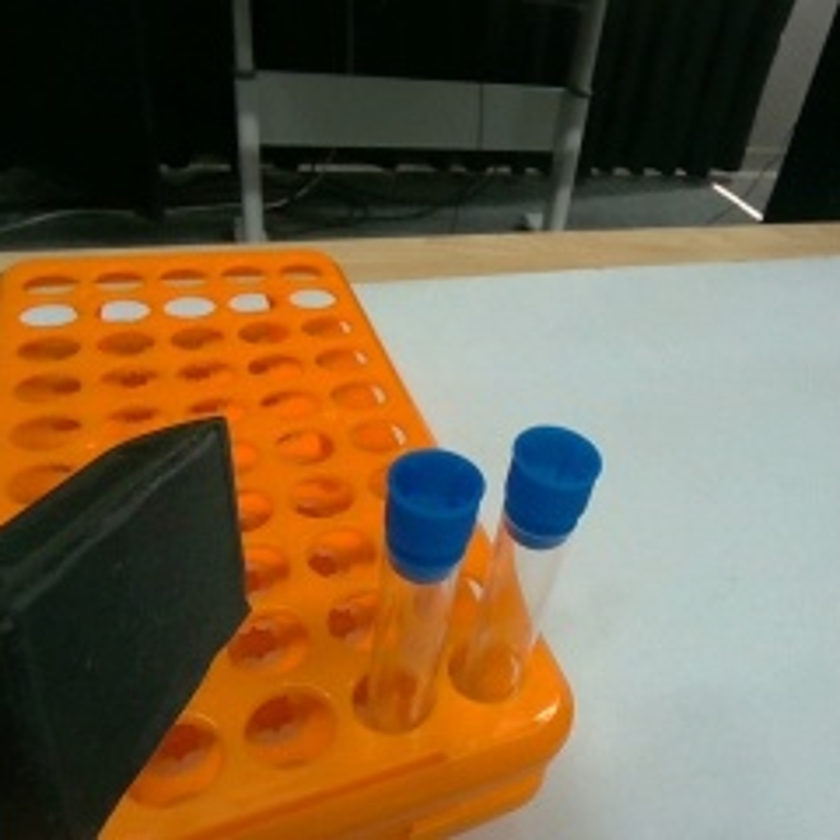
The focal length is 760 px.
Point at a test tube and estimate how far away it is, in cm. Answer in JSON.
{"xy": [558, 463], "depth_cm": 13.9}
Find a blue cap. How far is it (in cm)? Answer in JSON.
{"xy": [435, 481], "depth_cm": 12.8}
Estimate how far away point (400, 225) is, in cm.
193.4
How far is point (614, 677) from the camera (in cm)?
23.7
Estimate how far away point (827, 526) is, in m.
0.32
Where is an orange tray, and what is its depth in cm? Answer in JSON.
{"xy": [141, 341], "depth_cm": 26.2}
